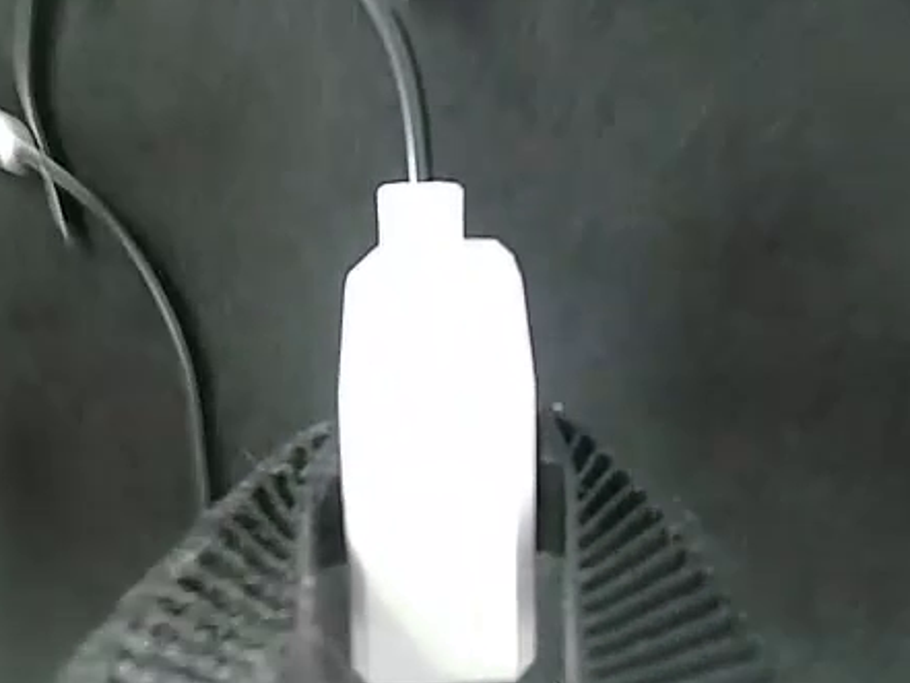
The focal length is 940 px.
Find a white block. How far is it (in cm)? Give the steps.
Pixel: (438, 461)
Opposite edges: (339, 435), (535, 435)
Size in the image = 535 − 339 = 196 px
True size ≈ 2.4 cm
Depth = focal length × true size / size in the image = 940 × 2.4 / 196 = 11.5 cm
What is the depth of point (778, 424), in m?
0.177
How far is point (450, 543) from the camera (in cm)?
11.5
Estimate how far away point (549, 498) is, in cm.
12.0
